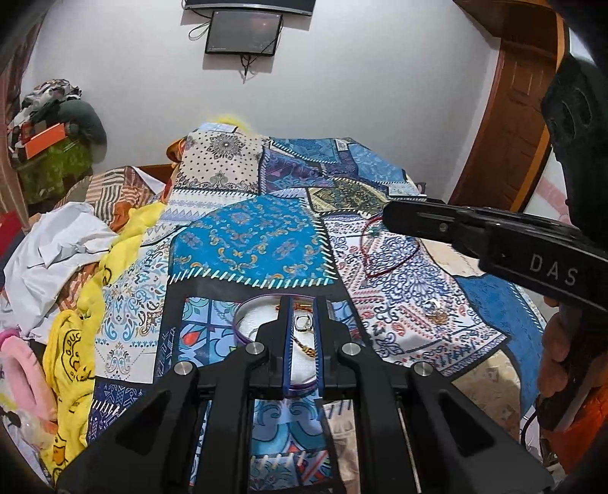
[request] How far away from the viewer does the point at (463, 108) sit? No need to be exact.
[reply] Approximately 145 cm
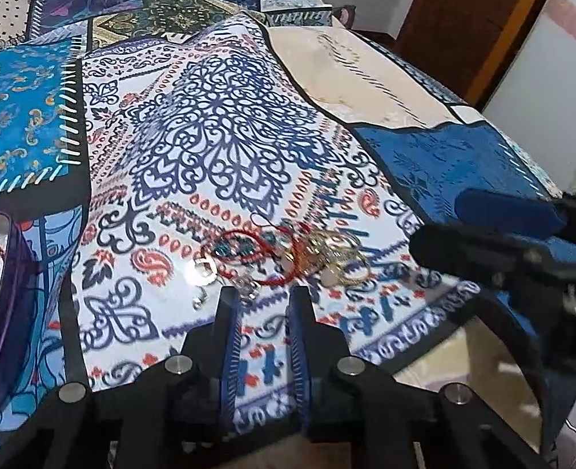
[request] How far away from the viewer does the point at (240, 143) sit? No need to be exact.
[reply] Approximately 17 cm
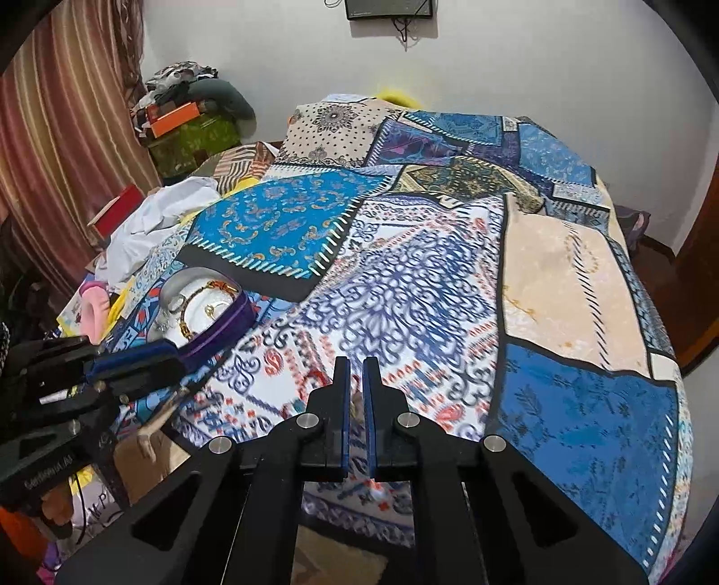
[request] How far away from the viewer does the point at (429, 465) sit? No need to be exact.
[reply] Approximately 6 cm
